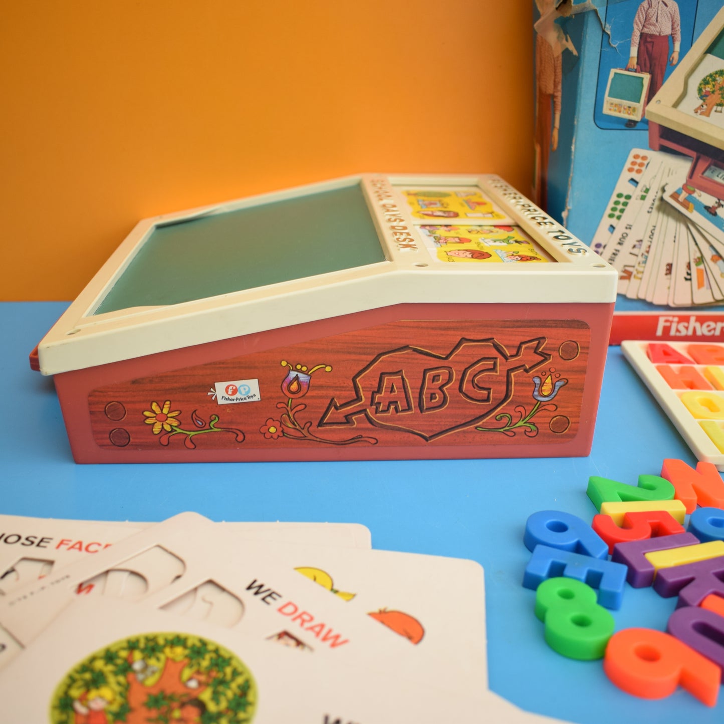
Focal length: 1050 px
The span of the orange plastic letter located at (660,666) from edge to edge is 2.7 cm.
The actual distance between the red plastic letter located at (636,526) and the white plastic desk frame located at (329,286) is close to 18.8 cm.
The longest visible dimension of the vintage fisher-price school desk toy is 30.4 cm.
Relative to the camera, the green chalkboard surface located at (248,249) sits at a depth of 62.8 cm.
